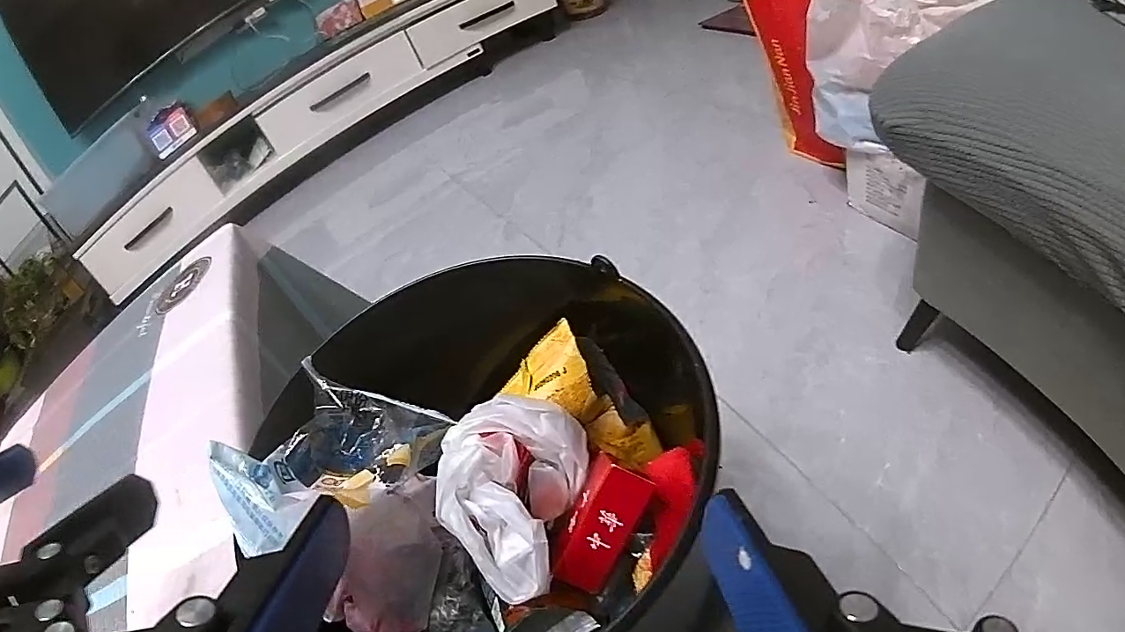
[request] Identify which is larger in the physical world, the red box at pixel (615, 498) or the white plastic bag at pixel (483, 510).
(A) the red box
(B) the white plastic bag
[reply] B
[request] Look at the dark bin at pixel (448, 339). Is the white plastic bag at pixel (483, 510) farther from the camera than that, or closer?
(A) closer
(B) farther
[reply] A
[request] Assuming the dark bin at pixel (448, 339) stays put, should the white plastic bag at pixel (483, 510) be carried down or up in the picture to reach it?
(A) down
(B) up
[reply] B
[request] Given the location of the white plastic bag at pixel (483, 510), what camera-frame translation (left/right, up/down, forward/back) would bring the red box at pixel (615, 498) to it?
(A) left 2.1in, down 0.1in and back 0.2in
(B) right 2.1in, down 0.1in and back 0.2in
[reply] A
